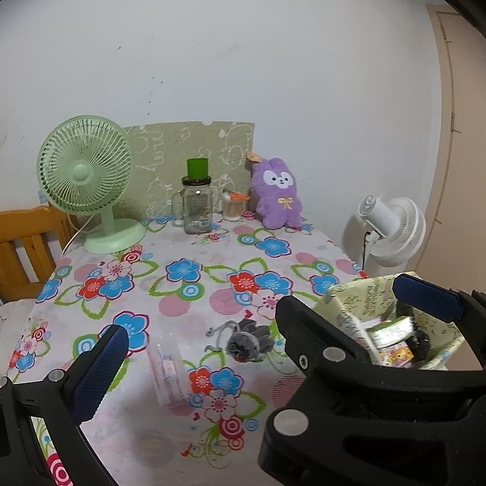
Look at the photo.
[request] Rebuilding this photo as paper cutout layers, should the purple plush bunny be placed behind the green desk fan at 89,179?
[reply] yes
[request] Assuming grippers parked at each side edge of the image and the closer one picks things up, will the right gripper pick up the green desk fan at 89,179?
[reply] no
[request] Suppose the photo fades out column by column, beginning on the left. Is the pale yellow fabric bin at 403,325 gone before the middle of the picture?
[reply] no
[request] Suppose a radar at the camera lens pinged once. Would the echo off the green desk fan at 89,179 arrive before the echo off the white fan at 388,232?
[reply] yes
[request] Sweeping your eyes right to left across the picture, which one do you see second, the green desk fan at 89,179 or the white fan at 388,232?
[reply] the green desk fan
